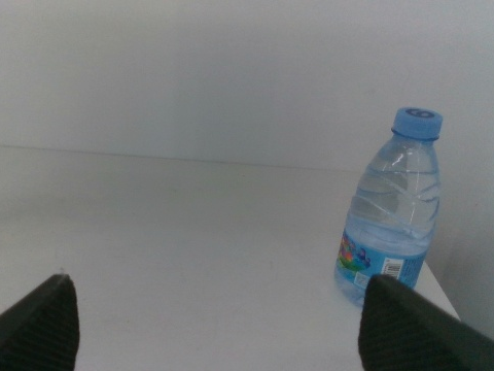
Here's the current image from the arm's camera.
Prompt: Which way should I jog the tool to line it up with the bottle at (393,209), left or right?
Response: right

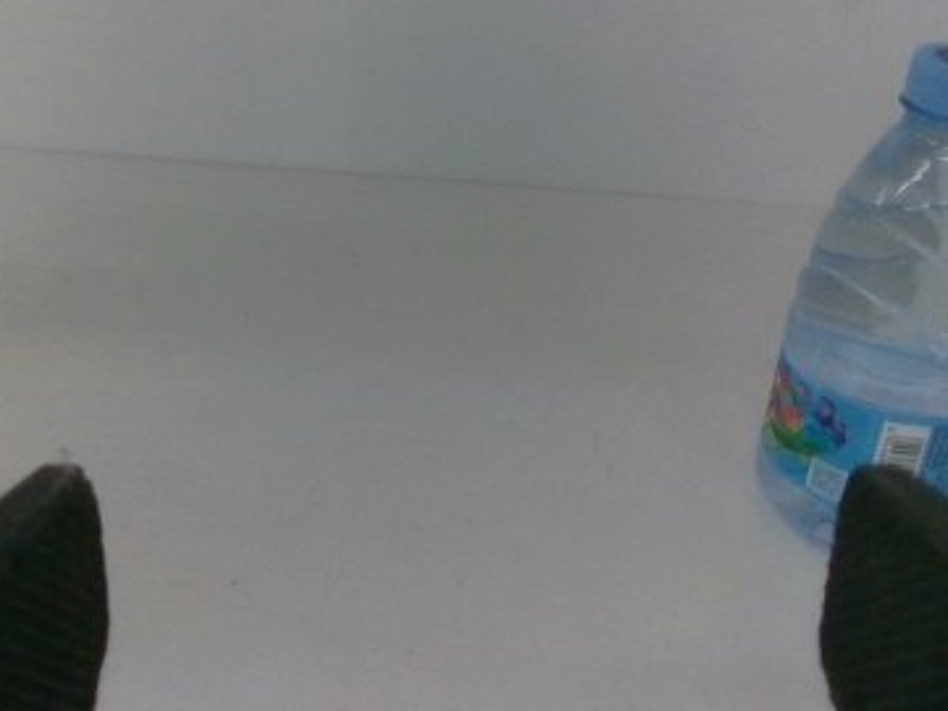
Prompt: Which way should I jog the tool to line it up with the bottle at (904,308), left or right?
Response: right

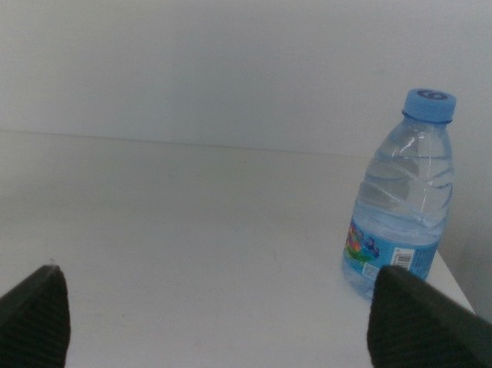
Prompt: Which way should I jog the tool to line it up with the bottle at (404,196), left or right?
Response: right

